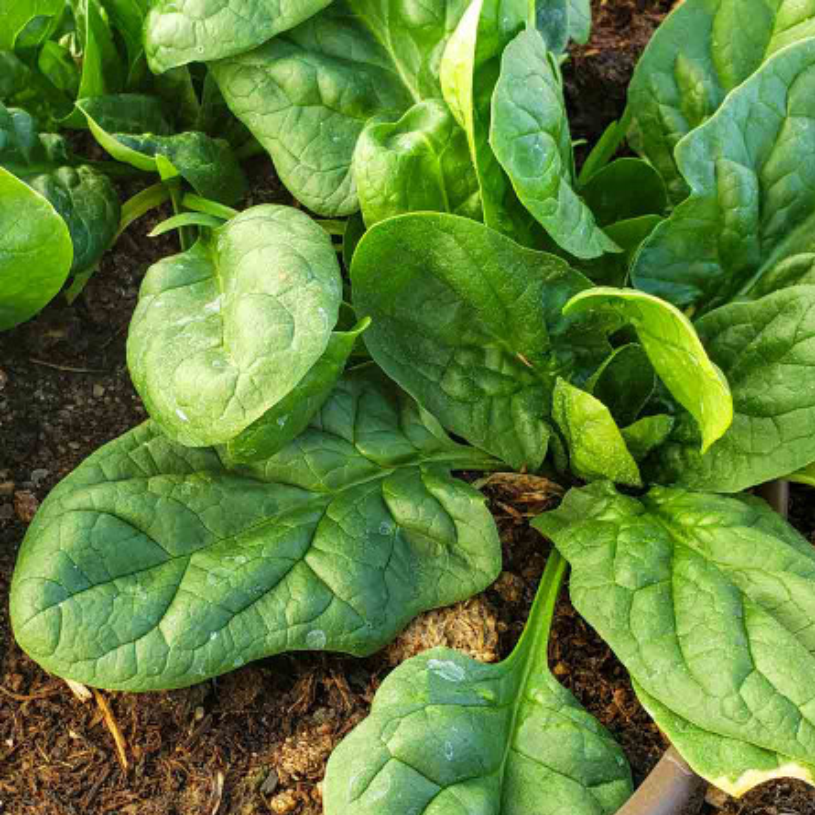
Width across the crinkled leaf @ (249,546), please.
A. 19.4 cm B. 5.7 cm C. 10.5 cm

B. 5.7 cm

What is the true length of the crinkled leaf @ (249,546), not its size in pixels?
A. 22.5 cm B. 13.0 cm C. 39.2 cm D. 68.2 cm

B. 13.0 cm

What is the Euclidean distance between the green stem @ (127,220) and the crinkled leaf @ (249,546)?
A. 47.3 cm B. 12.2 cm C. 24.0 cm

B. 12.2 cm

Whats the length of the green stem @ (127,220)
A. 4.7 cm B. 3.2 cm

A. 4.7 cm

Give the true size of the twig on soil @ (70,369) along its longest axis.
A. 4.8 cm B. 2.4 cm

B. 2.4 cm

